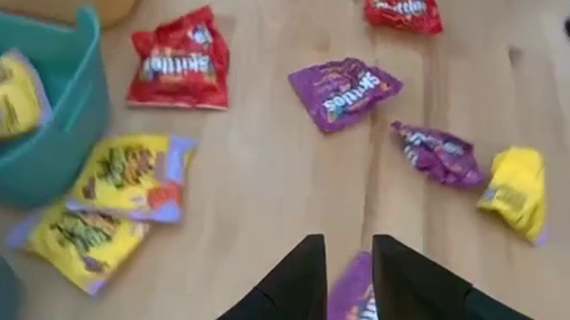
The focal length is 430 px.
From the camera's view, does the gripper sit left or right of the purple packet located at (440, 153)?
left
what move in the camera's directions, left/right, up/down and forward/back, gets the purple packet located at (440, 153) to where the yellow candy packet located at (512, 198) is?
right 0.051 m, down 0.036 m, back 0.021 m
